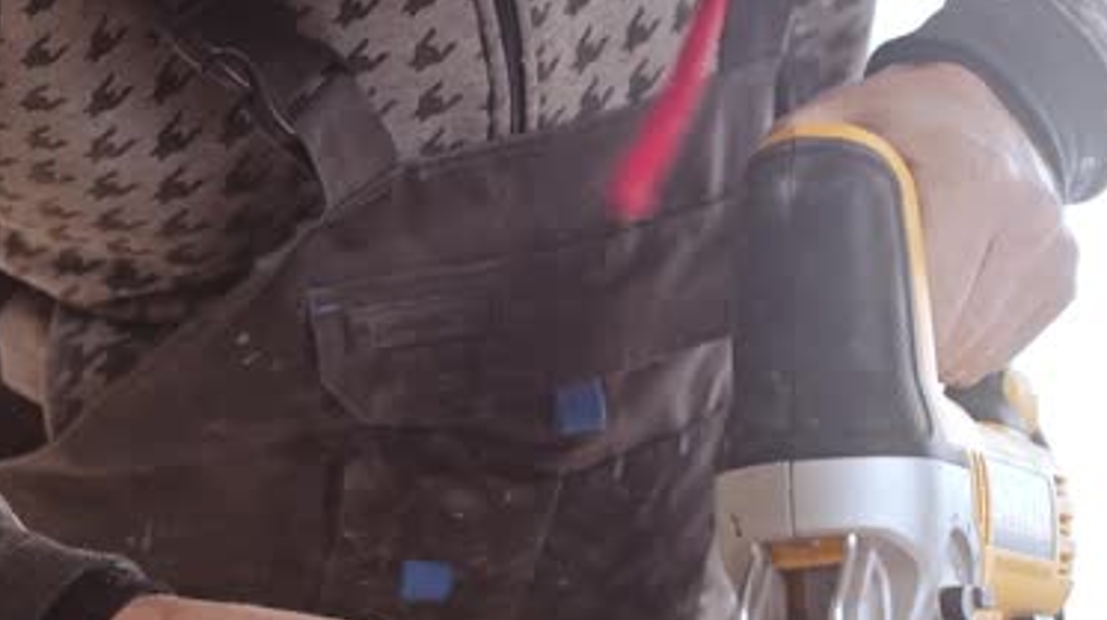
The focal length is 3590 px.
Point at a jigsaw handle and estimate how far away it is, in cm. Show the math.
Position in the image: (832, 307)
Opposite edges: (826, 126), (838, 458)
Apparent size = √((838 - 826)² + (458 - 126)²) = 332 px
True size ≈ 11.9 cm
Distance = focal length · true size / apparent size = 3590 · 11.9 / 332 = 128.7 cm
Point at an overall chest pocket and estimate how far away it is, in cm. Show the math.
Position in the image: (538, 342)
Opposite edges: (319, 366), (725, 321)
Apparent size = √((725 - 319)² + (366 - 321)²) = 408 px
True size ≈ 16.6 cm
Distance = focal length · true size / apparent size = 3590 · 16.6 / 408 = 146.1 cm
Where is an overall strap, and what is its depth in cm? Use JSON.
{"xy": [286, 84], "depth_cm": 137.6}
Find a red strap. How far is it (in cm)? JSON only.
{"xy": [687, 69], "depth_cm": 147.6}
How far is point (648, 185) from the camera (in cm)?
146.8
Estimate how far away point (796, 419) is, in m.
1.271
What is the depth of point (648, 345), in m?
1.472
